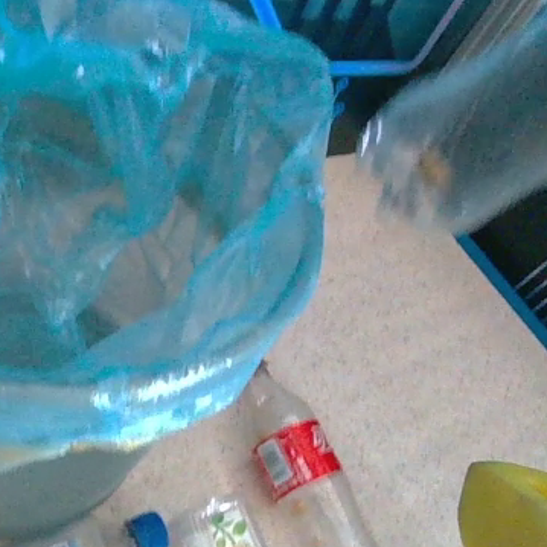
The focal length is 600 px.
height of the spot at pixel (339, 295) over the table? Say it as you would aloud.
zero millimetres
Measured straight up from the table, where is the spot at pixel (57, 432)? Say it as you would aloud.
two hundred sixty-seven millimetres
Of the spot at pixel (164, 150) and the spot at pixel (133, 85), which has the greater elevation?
the spot at pixel (133, 85)
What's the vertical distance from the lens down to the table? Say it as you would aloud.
four hundred sixty-seven millimetres
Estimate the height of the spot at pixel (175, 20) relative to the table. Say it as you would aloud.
three hundred nineteen millimetres
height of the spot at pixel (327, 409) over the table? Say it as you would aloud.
zero millimetres
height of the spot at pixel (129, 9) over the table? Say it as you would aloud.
three hundred eighteen millimetres
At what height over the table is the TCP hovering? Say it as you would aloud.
three hundred seventy-eight millimetres
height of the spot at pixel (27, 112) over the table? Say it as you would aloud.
two hundred thirty millimetres
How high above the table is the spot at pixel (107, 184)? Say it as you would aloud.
two hundred fourteen millimetres
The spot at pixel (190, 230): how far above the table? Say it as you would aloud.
two hundred ten millimetres
